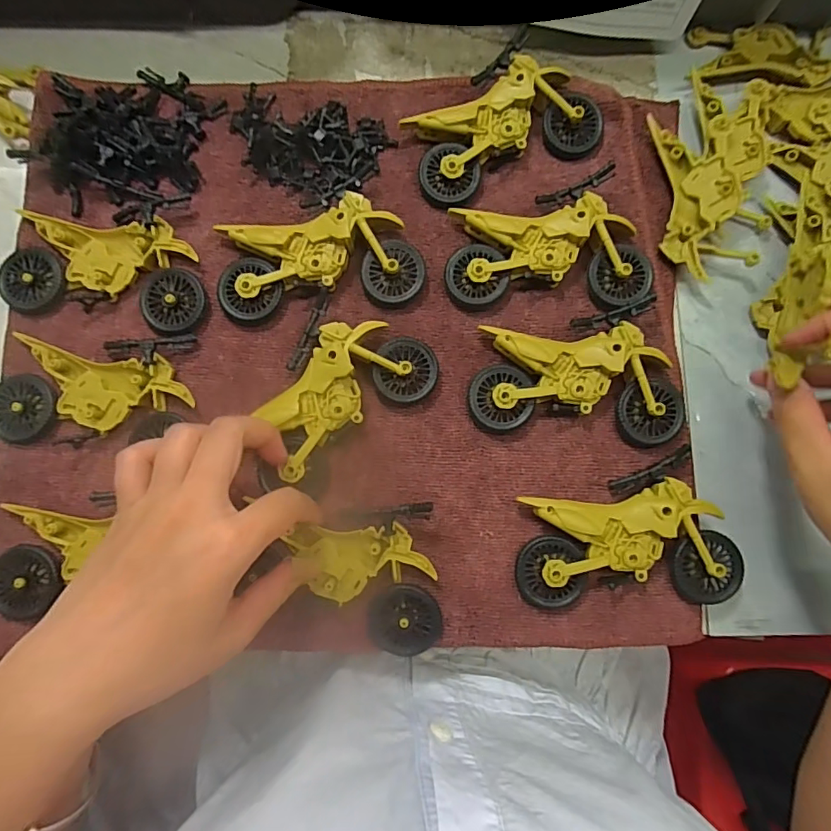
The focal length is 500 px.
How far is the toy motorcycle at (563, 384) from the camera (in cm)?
28.3
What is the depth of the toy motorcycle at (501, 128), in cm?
30.2
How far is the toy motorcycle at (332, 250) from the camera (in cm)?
28.9
